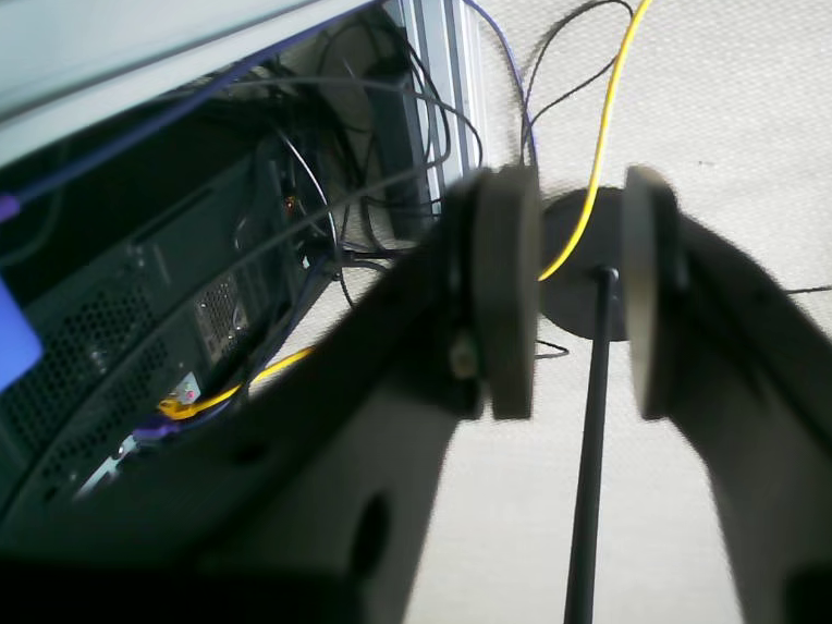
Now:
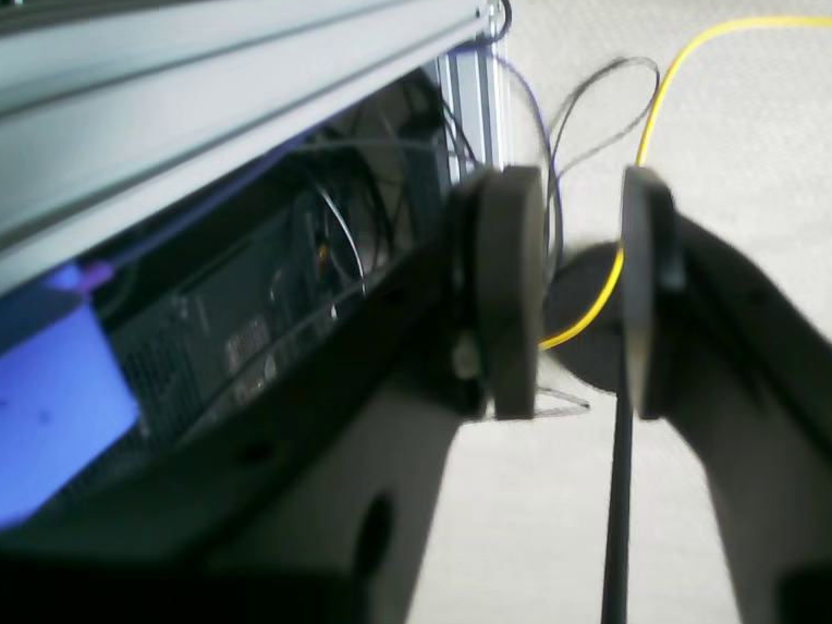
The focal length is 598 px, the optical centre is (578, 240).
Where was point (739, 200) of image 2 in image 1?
[717, 146]
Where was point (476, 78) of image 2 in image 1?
[442, 20]
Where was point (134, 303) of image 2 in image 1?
[91, 255]
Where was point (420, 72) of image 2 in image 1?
[381, 10]
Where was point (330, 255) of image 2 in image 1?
[298, 203]
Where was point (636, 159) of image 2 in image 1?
[612, 104]
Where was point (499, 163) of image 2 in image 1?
[470, 110]
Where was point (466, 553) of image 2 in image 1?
[454, 498]
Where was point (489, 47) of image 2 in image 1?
out of view
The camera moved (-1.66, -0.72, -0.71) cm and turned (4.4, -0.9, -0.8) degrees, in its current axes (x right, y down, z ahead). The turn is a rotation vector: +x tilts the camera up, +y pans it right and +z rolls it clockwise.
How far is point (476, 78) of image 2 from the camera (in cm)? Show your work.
In image 1: (442, 20)
Lens distortion: small
Corrected for the turn = (442, 20) rotated by (-4.4, 0.9, 0.8) degrees = (458, 70)
Disparity in x = 458 - 476 = -18 px
Pixels from centre = 458 - 578 = -120 px
Depth = (focal length * move right - pixels from centre * move ahead) / disparity = (598 * (-1.66) - (-120) * (-0.71)) / (-18) = (-992.68 - 85.2) / (-18) = -1077.88 / (-18) = 59.9 cm
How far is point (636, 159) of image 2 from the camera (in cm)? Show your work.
In image 1: (612, 104)
Lens distortion: small
Corrected for the turn = (612, 104) rotated by (-4.4, 0.9, 0.8) degrees = (622, 152)
Disparity in x = 622 - 636 = -14 px
Pixels from centre = 622 - 578 = 44 px
Depth = (focal length * move right - pixels from centre * move ahead) / disparity = (598 * (-1.66) - 44 * (-0.71)) / (-14) = (-992.68 - (-31.24)) / (-14) = -961.44 / (-14) = 68.7 cm
